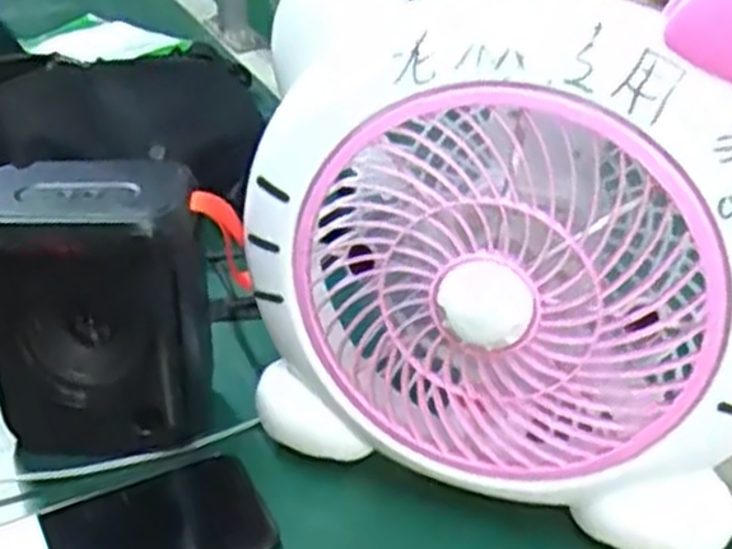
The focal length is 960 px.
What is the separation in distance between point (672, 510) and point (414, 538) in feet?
0.428

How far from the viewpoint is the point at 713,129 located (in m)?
0.388

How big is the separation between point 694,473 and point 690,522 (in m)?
0.026

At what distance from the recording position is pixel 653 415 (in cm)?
43.6

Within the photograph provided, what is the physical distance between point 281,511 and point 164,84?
0.349m

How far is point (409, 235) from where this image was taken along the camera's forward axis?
435mm

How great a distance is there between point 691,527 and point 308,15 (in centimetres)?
29.5

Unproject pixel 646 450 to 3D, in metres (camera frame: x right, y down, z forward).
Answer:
(0.122, 0.078, 0.449)

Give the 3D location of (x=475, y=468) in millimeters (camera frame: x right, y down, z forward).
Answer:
(51, 93, 474)

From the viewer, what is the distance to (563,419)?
447mm

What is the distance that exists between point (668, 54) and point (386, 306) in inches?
6.19

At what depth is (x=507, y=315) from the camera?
423 mm

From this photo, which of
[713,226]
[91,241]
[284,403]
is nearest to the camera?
[713,226]

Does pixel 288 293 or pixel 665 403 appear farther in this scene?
pixel 288 293

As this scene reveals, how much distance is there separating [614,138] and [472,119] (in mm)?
57

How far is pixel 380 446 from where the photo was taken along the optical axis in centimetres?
49.1

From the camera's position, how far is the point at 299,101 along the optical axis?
447mm

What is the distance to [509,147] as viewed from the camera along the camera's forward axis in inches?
16.64

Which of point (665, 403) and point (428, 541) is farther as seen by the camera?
point (428, 541)

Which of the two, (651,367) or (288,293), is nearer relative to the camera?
(651,367)

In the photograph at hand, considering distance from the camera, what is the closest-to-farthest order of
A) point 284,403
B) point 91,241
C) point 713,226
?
point 713,226, point 91,241, point 284,403

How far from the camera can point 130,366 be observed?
49.7cm

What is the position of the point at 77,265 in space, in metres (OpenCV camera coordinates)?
(-0.140, -0.004, 0.451)
